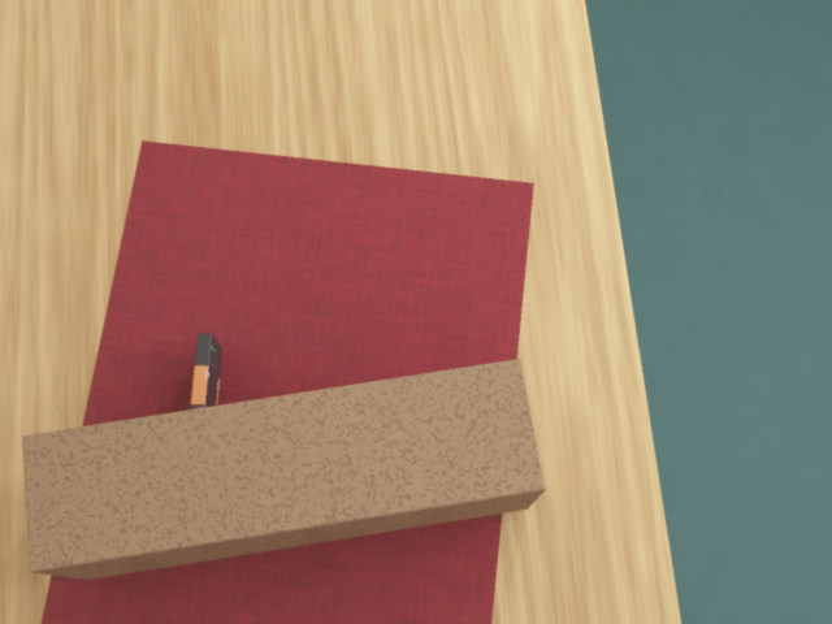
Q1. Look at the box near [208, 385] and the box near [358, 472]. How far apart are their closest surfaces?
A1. 6 mm

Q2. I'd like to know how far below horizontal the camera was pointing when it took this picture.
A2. 74°

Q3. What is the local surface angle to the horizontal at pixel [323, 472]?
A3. 0°

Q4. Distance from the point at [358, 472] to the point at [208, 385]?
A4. 126 mm

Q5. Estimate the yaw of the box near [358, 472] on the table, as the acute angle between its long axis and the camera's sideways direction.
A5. 9°

